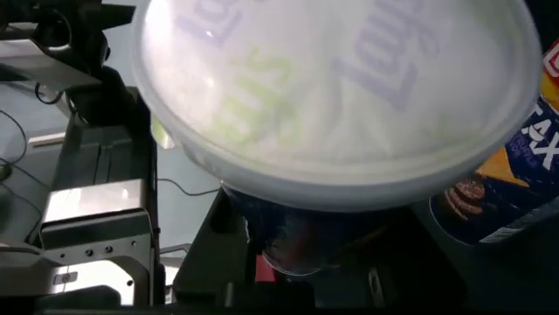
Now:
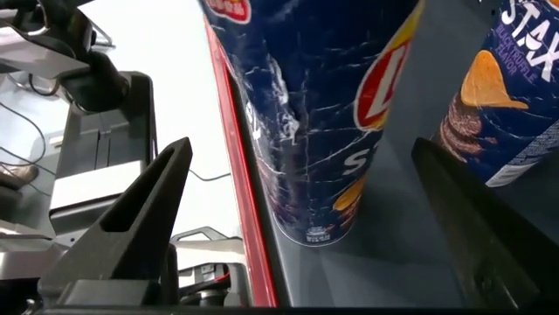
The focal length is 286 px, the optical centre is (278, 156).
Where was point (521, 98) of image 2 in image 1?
[523, 178]
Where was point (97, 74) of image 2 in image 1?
[107, 91]
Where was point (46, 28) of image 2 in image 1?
[69, 46]
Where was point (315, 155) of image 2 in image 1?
moved
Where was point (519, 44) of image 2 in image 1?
[523, 132]
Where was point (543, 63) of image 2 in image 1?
[545, 154]
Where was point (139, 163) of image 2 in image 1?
[139, 181]
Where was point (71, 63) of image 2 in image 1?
[84, 78]
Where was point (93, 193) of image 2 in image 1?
[91, 209]
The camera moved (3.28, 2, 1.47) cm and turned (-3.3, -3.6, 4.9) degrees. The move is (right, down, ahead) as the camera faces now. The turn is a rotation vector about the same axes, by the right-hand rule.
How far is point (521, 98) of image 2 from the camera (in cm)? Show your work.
Match in image 1: (523, 178)
Lens distortion: small
Corrected for the turn = (523, 178) rotated by (3.3, 3.6, -4.9) degrees = (556, 139)
Shift in y = 139 - 98 = 41 px
Pixels from centre = 139 - 156 = -17 px
Depth = (focal length * move down - pixels from centre * move ahead) / shift = (286 * 2 - (-17) * 1.47) / 41 = (572 - (-24.99)) / 41 = 596.99 / 41 = 14.6 cm
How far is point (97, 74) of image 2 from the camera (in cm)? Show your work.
Match in image 1: (107, 91)
Lens distortion: small
Corrected for the turn = (107, 91) rotated by (3.3, 3.6, -4.9) degrees = (123, 90)
Shift in x = 123 - 97 = 26 px
Pixels from centre = 123 - 278 = -155 px
Depth = (focal length * move right - pixels from centre * move ahead) / shift = (286 * 3.28 - (-155) * 1.47) / 26 = (938.08 - (-227.85)) / 26 = 1165.93 / 26 = 44.8 cm
